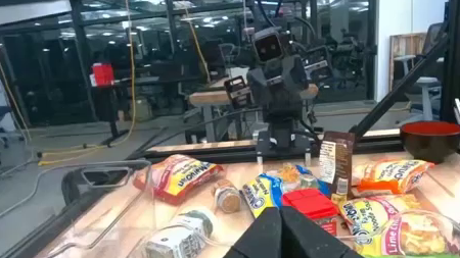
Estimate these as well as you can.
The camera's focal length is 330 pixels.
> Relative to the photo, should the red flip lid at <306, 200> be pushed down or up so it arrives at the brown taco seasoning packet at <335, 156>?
Up
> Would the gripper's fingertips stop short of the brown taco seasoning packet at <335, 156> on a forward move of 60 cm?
No
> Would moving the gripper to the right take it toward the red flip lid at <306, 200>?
Yes
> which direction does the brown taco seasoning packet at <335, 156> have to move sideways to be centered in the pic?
Left
